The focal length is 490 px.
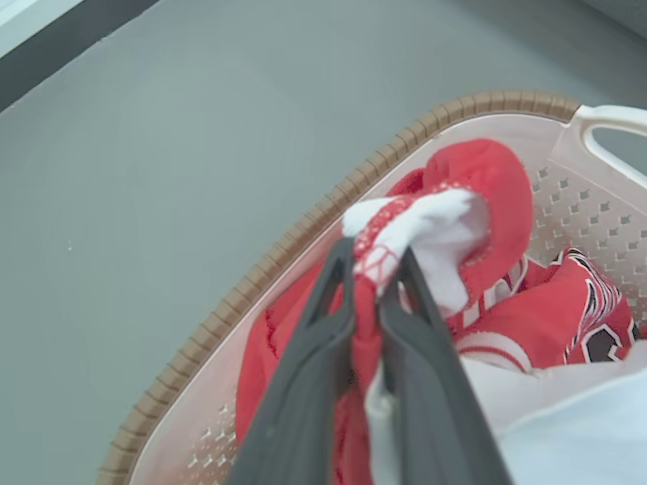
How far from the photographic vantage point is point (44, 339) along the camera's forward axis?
13.78 inches

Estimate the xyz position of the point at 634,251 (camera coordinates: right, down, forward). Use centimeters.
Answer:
(16.8, 0.5, 24.5)

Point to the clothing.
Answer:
[483,186]

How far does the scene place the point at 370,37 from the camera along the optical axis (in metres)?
0.416

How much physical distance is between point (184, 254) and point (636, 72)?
0.390 meters

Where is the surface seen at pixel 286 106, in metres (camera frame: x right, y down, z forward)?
(-0.029, -0.112, 0.399)

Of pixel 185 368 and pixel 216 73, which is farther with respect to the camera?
pixel 216 73

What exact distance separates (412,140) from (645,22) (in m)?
0.238

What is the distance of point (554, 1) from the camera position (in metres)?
0.406

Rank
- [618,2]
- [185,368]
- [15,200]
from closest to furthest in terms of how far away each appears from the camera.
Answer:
[185,368] < [618,2] < [15,200]

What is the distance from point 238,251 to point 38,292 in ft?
0.483

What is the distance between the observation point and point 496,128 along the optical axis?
235mm

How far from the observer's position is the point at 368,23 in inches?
16.57

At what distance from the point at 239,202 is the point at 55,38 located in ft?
0.745

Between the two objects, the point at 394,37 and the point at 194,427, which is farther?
the point at 394,37

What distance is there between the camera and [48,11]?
40.4 centimetres

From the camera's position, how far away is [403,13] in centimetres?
42.1

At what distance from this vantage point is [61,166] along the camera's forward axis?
0.396 meters

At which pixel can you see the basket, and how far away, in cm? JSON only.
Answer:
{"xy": [223, 326], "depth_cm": 20.5}
